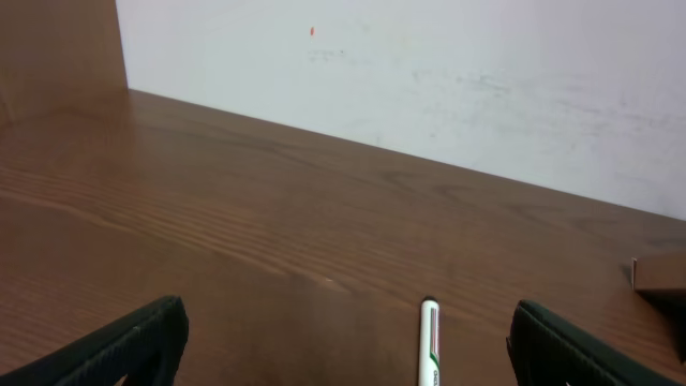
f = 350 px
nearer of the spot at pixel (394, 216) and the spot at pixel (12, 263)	The spot at pixel (12, 263)
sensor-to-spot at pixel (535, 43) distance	49.8 centimetres
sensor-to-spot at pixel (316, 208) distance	43.3 centimetres
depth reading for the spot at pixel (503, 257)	41.0 centimetres
